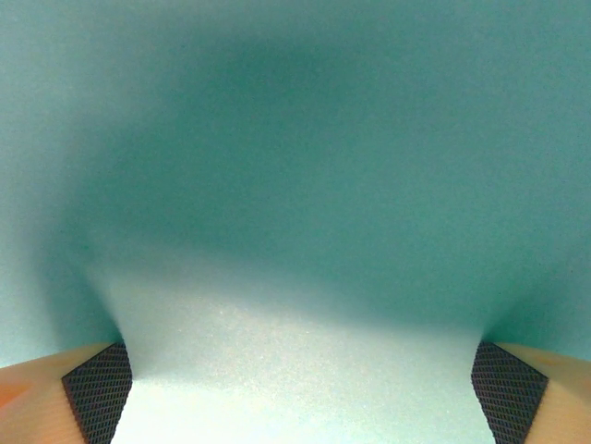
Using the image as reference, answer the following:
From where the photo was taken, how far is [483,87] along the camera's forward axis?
0.068m

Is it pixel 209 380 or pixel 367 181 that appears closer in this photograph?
pixel 367 181

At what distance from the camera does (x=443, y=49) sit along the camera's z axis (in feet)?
0.216

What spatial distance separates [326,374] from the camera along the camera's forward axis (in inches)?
3.76

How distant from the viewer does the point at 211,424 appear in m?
0.103

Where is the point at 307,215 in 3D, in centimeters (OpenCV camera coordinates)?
(0.2, -0.2, 7.8)

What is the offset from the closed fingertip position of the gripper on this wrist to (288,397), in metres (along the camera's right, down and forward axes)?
(-0.004, 0.012, 0.006)

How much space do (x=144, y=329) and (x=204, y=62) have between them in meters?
0.065

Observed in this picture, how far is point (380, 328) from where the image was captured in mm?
90

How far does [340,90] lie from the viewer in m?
0.069

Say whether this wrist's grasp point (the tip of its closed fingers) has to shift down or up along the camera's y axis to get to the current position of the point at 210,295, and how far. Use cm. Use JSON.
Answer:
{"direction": "up", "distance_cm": 1.8}

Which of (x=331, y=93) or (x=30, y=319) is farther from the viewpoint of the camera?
(x=30, y=319)

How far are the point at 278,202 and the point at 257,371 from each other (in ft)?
0.156

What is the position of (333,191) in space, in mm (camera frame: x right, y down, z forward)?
(8, -7, 76)

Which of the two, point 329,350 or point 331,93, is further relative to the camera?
point 329,350

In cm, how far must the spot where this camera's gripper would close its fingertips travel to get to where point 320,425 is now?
2.5

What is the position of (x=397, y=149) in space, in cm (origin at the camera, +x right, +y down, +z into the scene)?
(2.0, -1.5, 7.3)

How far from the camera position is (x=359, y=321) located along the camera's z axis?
0.089 metres

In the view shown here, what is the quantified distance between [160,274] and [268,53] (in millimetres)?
54

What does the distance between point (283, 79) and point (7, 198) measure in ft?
0.213

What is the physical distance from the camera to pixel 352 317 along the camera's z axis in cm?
8.8

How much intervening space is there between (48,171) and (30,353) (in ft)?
0.171

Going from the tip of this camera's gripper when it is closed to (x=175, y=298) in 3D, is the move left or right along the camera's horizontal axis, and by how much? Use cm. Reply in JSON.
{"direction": "left", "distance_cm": 3.1}

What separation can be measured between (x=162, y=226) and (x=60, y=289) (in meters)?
0.032

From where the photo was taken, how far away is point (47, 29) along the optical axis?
65 millimetres
